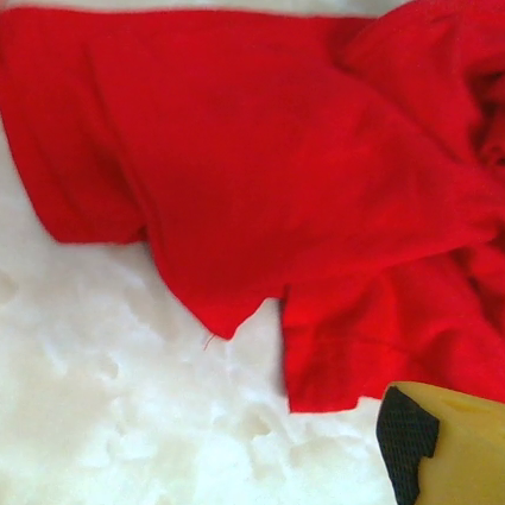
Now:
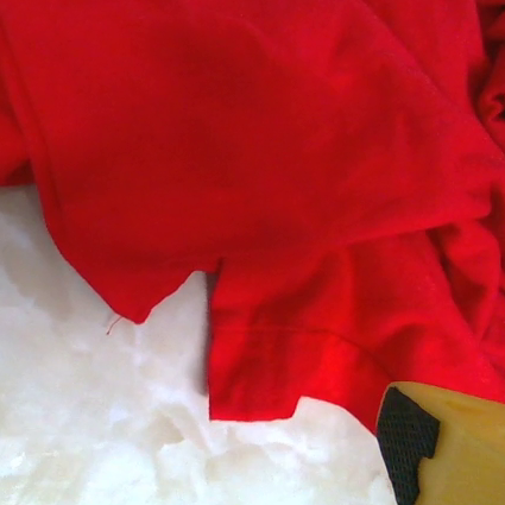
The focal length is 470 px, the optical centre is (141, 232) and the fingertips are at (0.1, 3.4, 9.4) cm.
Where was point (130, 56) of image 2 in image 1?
[206, 146]
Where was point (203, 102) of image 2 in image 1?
[261, 174]
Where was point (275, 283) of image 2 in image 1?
[331, 304]
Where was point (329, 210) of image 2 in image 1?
[363, 245]
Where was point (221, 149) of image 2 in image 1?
[278, 205]
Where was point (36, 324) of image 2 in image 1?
[152, 344]
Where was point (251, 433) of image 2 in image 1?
[324, 426]
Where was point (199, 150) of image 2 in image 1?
[262, 207]
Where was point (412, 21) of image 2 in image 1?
[412, 99]
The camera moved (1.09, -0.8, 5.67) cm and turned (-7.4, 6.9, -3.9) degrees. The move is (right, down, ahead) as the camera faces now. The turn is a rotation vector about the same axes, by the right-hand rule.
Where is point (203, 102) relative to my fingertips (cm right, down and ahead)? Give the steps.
In image 1: (261, 174)
Lens distortion: small
Without the rotation = (261, 174) rotated by (7.4, -6.9, 3.9) degrees = (210, 120)
Shift in y = 120 - 102 = 18 px
Pixels from centre = 120 - 232 = -112 px
Depth = (focal length * move down - pixels from centre * move ahead) / shift = (470 * (-0.8) - (-112) * 5.67) / 18 = (-376 - (-635.04)) / 18 = 259.04 / 18 = 14.4 cm
Right of the camera = (x - centre x) * depth / focal length = (203 - 141) * 14.4 / 470 = 1.9 cm
Down from the camera = (y - centre y) * depth / focal length = (102 - 232) * 14.4 / 470 = -4.0 cm
From the fingertips = (right, down, depth) - fingertips = (1.9, -4.0, 14.4) - (0.1, 3.4, 9.4) = (1.8, -7.4, 5.0) cm
Between the fingers? no
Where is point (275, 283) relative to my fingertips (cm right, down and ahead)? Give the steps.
In image 1: (331, 304)
Lens distortion: small
Without the rotation = (331, 304) rotated by (7.4, -6.9, 3.9) degrees = (263, 251)
Shift in y = 251 - 283 = -32 px
Pixels from centre = 251 - 232 = 19 px
Depth = (focal length * move down - pixels from centre * move ahead) / shift = (470 * (-0.8) - 19 * 5.67) / (-32) = (-376 - 107.73) / (-32) = -483.73 / (-32) = 15.1 cm
Right of the camera = (x - centre x) * depth / focal length = (275 - 141) * 15.1 / 470 = 4.3 cm
Down from the camera = (y - centre y) * depth / focal length = (283 - 232) * 15.1 / 470 = 1.6 cm
From the fingertips = (right, down, depth) - fingertips = (4.3, 1.6, 15.1) - (0.1, 3.4, 9.4) = (4.2, -1.8, 5.7) cm
Between the fingers? no
